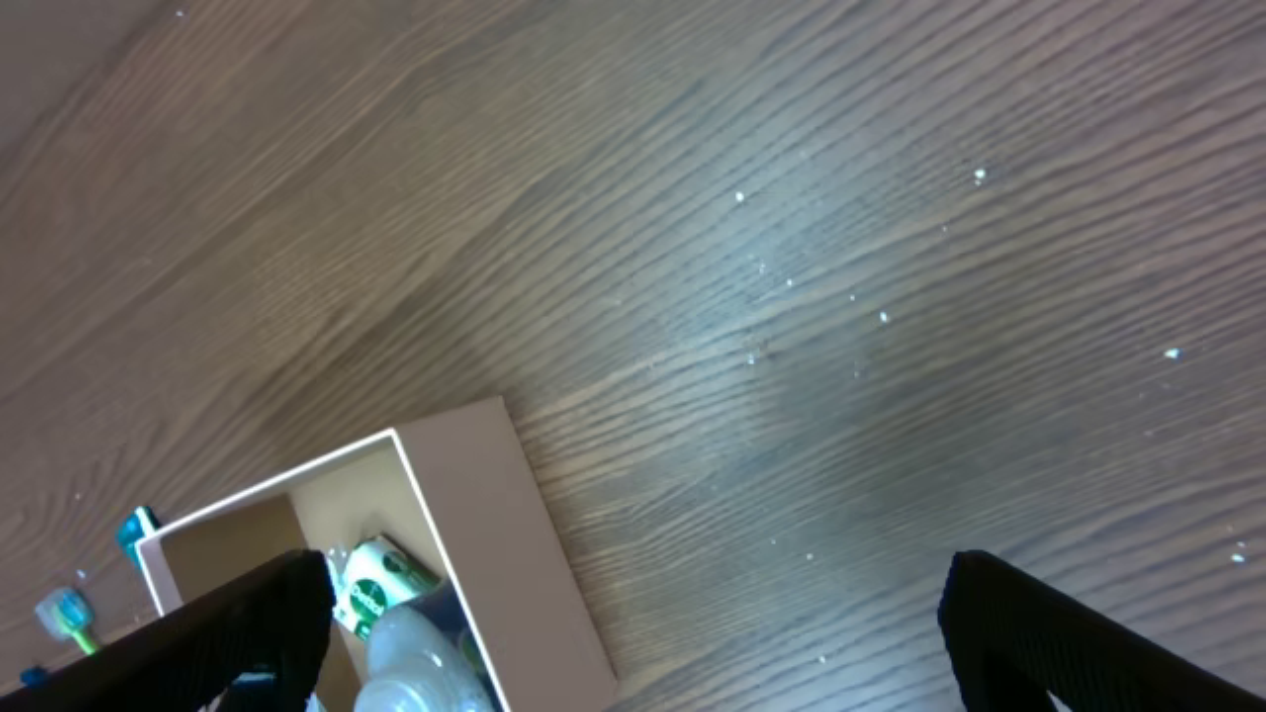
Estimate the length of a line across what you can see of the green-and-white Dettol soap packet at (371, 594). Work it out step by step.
Actual span ≈ 6.0 cm
Endpoints: (345, 626), (405, 555)
Span in pixels = sqrt((405 - 345)^2 + (626 - 555)^2) = 93 px
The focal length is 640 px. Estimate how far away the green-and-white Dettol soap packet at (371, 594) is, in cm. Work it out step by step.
Depth = focal length * actual span / span in pixels = 640 * 6.0 / 93 = 41.3 cm
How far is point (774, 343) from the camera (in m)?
0.342
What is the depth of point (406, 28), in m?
0.391
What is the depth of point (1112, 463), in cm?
30.1
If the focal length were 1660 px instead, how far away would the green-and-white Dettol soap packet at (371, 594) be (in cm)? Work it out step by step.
Depth = focal length * actual span / span in pixels = 1660 * 6.0 / 93 = 107.1 cm
